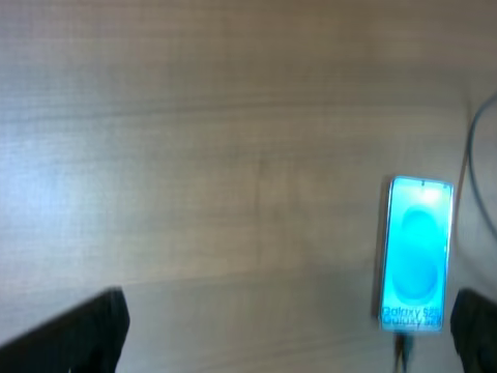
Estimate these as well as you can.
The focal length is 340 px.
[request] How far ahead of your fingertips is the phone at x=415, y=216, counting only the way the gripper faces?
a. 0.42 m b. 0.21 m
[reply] b. 0.21 m
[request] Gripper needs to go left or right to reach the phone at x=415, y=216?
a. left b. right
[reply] b. right
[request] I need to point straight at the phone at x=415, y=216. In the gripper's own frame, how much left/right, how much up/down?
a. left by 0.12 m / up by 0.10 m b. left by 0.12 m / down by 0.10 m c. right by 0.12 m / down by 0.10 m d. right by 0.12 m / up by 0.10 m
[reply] c. right by 0.12 m / down by 0.10 m
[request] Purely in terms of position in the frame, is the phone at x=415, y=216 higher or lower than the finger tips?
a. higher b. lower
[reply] a. higher
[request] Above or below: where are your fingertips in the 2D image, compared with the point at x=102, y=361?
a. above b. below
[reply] a. above
